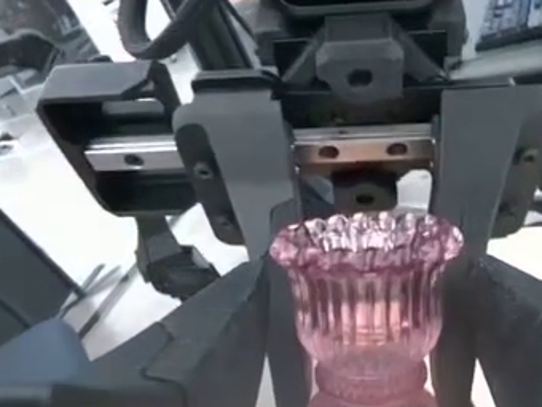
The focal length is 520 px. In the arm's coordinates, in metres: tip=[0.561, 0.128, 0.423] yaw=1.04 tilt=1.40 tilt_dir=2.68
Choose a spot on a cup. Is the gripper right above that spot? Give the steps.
Cup: pixel (362, 257)
Where the gripper would land: (374, 275)
Offset right in the image: about 0.002 m
Offset up in the image: about -0.012 m (measured in the arm's xy plane; from this camera angle, the point appears above the landing spot)
Image right, in the arm's axes = (cos(yaw), sin(yaw)) = (cos(1.04), sin(1.04)) = (0.506, 0.862)
Image up, in the arm's axes = (-sin(yaw), cos(yaw)) = (-0.862, 0.506)
Move = offset right * image right + offset up * image up = 0.002 * (0.506, 0.862) + (-0.012) * (-0.862, 0.506) = (0.011, -0.004) m
Goal = tip + move = (0.561, 0.128) + (0.011, -0.004) = (0.572, 0.124) m
Length of the move = sqrt(0.011^2 + (-0.004)^2) = 0.012 m
Lined up (within 0.02 m)? 0.012 < 0.02, so yes
